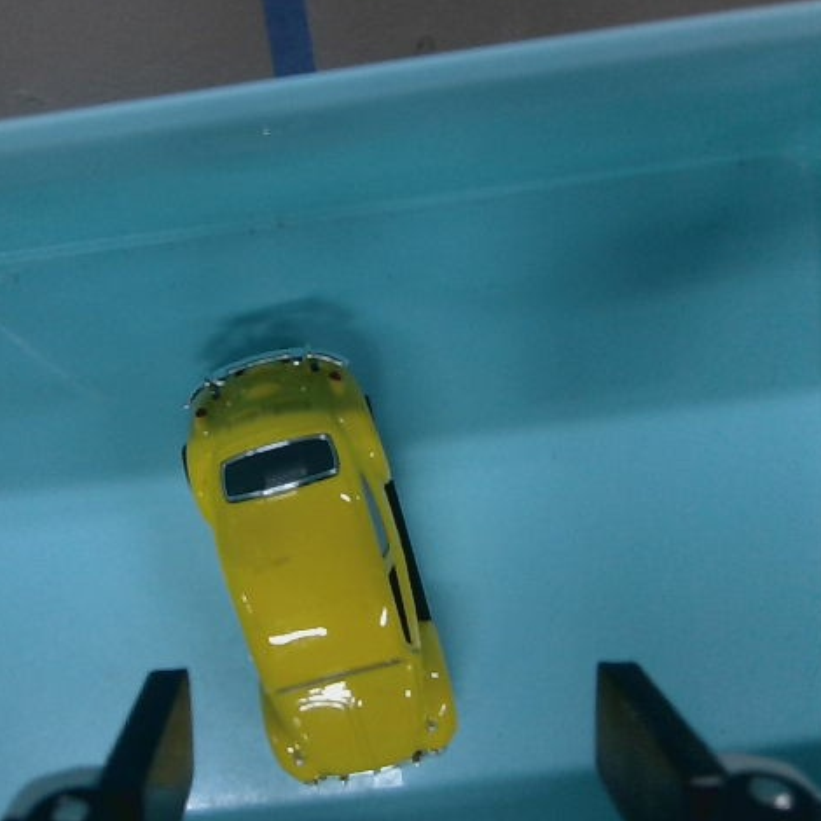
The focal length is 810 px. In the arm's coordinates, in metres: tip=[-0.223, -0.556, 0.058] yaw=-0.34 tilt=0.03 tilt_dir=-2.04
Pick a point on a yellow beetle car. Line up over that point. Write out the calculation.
Yellow beetle car: at (311, 586)
Spot straight below the gripper: (384, 649)
Error right in the picture ≈ -0.016 m
Error up in the picture ≈ 0.016 m
Picture right, in the arm's axes = (cos(yaw), sin(yaw)) = (cos(-0.34), sin(-0.34)) = (0.943, -0.333)
Picture up, in the arm's axes = (-sin(yaw), cos(yaw)) = (0.333, 0.943)
Move = error right × picture right + error up × picture up = -0.016 × (0.943, -0.333) + 0.016 × (0.333, 0.943) = (-0.010, 0.020) m
Target = tip + move = (-0.223, -0.556) + (-0.010, 0.020) = (-0.233, -0.536) m
Length of the move = √((-0.010)² + 0.020²) = 0.022 m
Lined up before moving (within 0.02 m)? 0.022 ≥ 0.02, so no
